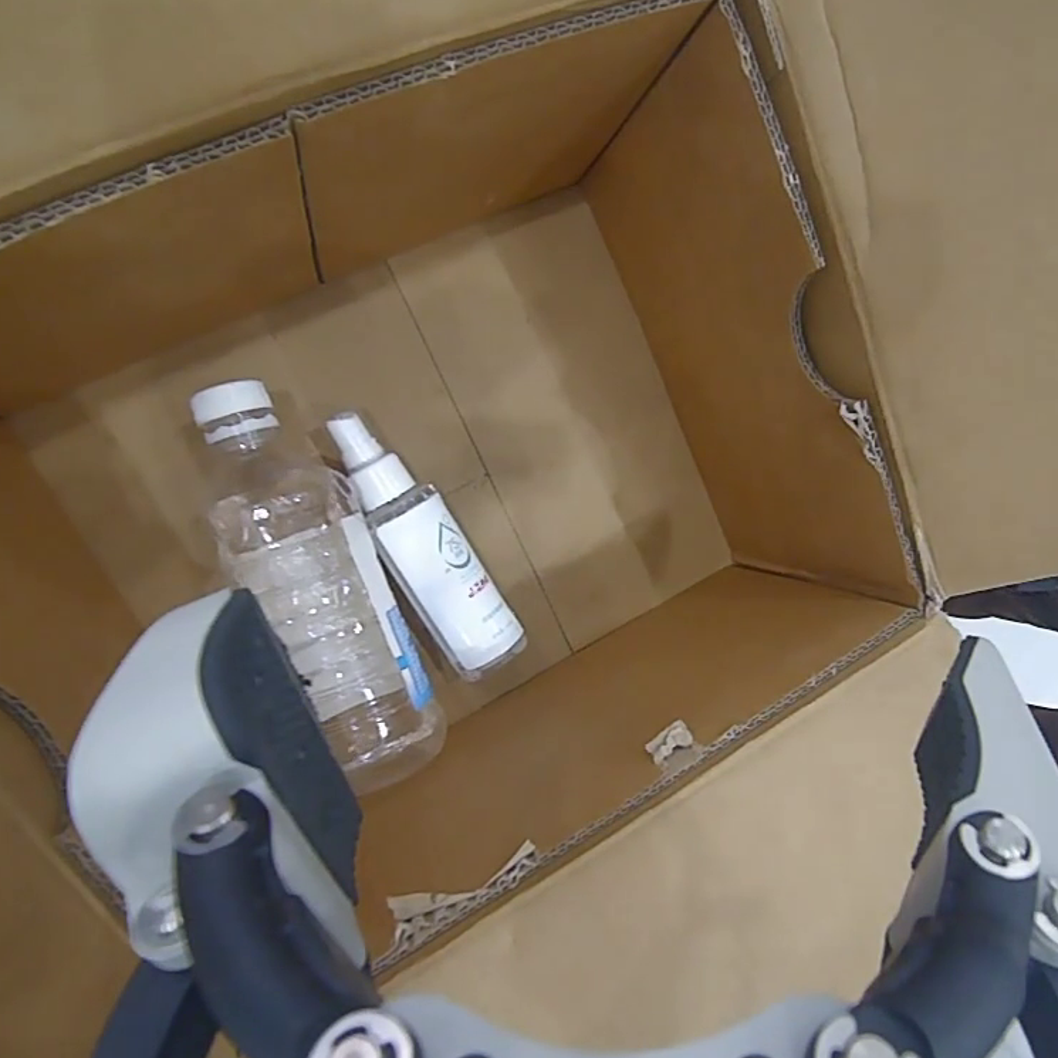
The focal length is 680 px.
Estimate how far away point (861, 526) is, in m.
0.28
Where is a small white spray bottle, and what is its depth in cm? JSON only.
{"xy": [432, 550], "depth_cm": 31.6}
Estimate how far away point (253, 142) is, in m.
0.17
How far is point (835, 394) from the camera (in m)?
0.26
